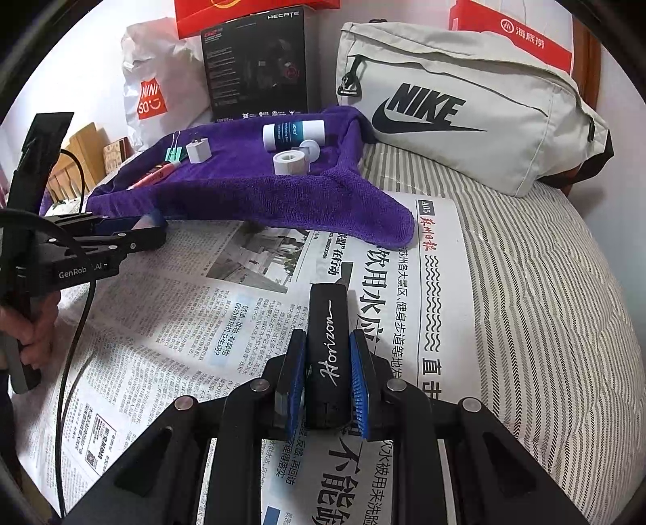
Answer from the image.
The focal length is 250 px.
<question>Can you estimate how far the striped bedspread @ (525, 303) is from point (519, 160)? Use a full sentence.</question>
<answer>Between point (519, 160) and the striped bedspread @ (525, 303), the distance is 17 cm.</answer>
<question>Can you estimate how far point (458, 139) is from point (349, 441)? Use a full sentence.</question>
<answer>Between point (349, 441) and point (458, 139), the distance is 30 cm.</answer>
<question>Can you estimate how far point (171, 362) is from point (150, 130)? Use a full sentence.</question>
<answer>Between point (150, 130) and point (171, 362), the distance is 52 cm.</answer>
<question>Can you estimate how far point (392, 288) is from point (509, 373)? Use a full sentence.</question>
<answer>Between point (509, 373) and point (392, 288), the distance is 9 cm.</answer>
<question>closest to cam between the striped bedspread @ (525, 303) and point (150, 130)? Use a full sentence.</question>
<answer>Comparing the striped bedspread @ (525, 303) with point (150, 130), the nearer to the camera is the striped bedspread @ (525, 303).</answer>
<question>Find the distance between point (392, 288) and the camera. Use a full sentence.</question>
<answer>Point (392, 288) sits 15 cm from the camera.</answer>
